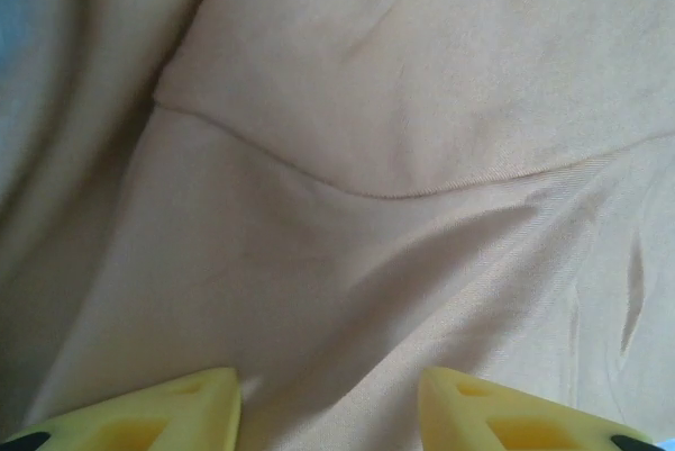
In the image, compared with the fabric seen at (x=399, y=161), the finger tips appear lower.
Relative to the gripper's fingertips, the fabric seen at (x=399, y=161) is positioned 1.6 centimeters to the right, 4.2 centimeters up and 2.9 centimeters forward.
